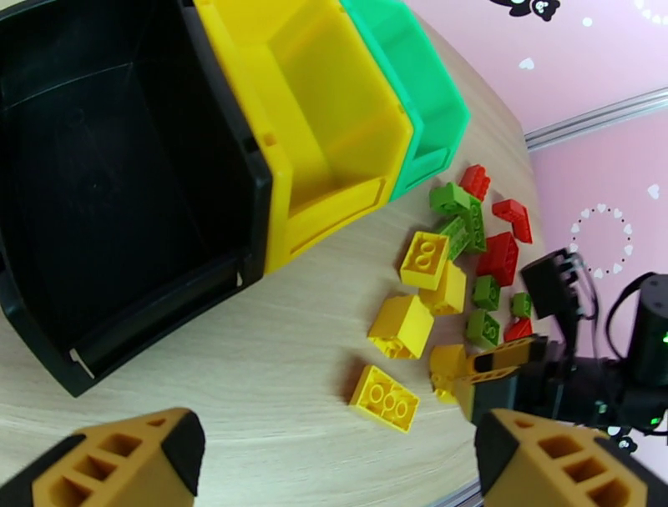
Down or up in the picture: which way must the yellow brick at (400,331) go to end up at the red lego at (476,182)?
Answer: up
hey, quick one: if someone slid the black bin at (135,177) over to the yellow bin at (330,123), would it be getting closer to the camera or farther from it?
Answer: farther
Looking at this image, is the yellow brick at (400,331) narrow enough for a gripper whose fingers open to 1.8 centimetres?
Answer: No.
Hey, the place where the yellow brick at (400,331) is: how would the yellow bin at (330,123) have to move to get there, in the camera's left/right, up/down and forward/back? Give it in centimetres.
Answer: right: 5.1 / down: 15.3 / back: 0.3
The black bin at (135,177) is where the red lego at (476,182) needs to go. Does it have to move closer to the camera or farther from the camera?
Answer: closer
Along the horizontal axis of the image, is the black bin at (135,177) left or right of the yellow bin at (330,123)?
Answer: left
